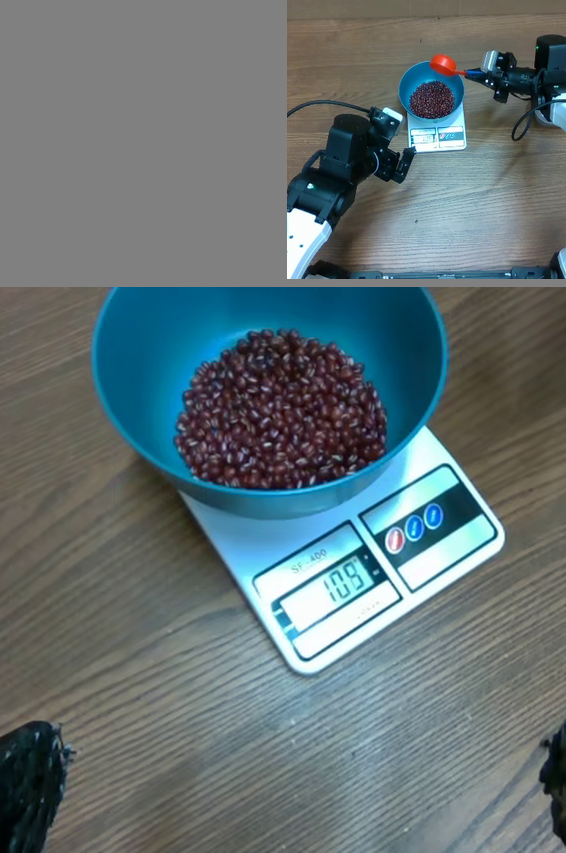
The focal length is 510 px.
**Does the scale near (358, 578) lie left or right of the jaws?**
right

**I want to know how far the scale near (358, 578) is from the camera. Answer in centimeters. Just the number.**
29.2

